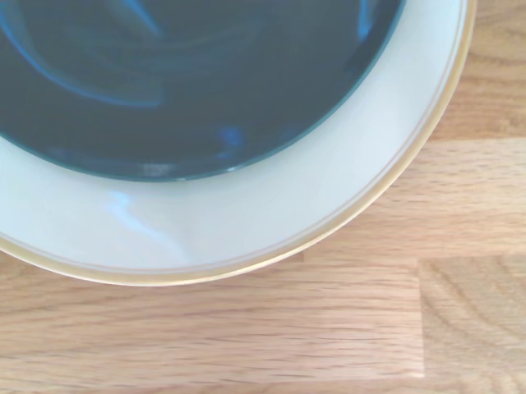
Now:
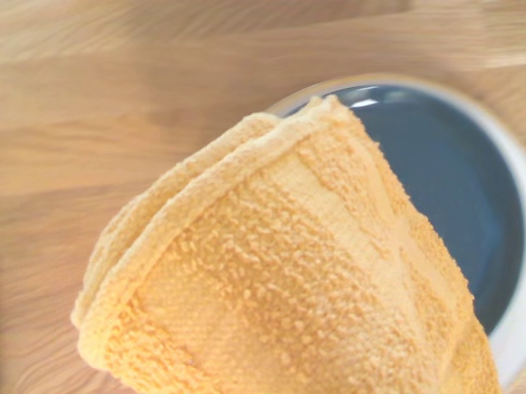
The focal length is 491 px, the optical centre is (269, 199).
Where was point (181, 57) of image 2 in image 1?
out of view
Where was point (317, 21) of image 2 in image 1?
out of view
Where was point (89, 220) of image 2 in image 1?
out of view
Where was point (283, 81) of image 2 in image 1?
out of view
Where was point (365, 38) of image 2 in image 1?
out of view
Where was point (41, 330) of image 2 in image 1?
out of view
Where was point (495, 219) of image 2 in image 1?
out of view
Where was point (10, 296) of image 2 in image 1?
out of view
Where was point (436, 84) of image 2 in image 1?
out of view
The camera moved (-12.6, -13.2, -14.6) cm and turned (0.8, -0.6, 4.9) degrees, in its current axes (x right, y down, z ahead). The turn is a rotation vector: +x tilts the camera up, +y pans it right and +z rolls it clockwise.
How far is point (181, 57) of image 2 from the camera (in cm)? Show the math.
Match in image 1: out of view, so can't triangulate
Depth by eye ≈ 37.6 cm
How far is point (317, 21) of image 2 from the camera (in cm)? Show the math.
Match in image 1: out of view, so can't triangulate
Depth by eye ≈ 37.8 cm
